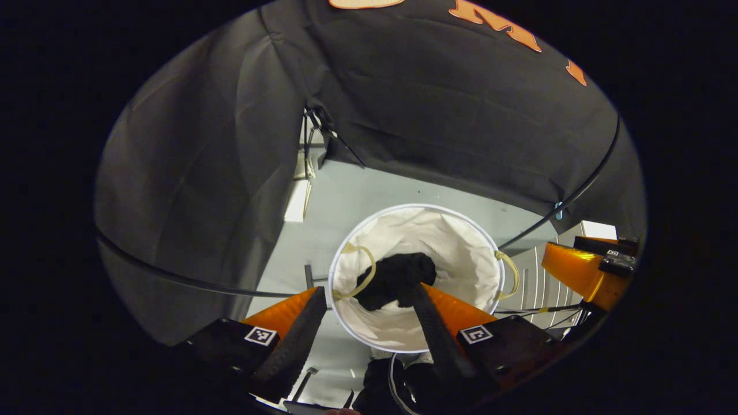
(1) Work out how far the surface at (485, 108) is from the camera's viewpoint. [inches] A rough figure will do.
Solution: Approximately 20in.
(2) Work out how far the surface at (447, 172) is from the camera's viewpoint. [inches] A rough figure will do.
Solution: Approximately 36in.
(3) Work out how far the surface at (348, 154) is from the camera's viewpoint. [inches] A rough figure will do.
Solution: Approximately 40in.
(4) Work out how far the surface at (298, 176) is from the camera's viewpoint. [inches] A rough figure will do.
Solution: Approximately 39in.
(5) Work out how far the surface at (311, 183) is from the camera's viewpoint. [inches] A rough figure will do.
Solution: Approximately 41in.
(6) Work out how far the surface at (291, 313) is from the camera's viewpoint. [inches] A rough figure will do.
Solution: Approximately 4in.
